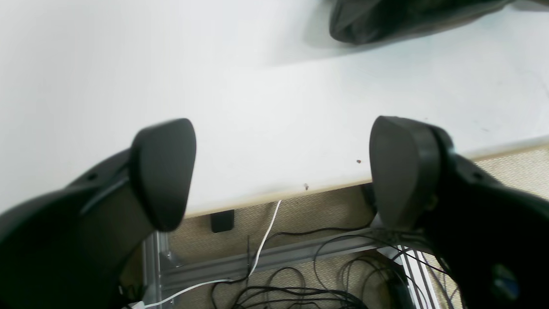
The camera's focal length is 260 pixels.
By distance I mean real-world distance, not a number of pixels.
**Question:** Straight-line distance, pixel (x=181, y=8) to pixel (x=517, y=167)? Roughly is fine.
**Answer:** It comes to 102 cm.

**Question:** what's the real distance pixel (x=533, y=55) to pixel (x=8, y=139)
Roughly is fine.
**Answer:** Close to 41 cm.

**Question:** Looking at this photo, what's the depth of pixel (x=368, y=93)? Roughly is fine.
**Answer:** It's 17 cm away.

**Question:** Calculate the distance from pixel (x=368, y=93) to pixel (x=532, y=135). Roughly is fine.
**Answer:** It's about 10 cm.

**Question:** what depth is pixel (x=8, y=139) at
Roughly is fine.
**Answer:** 24 cm from the camera.

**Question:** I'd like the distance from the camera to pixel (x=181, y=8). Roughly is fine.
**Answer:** 23 cm, roughly.

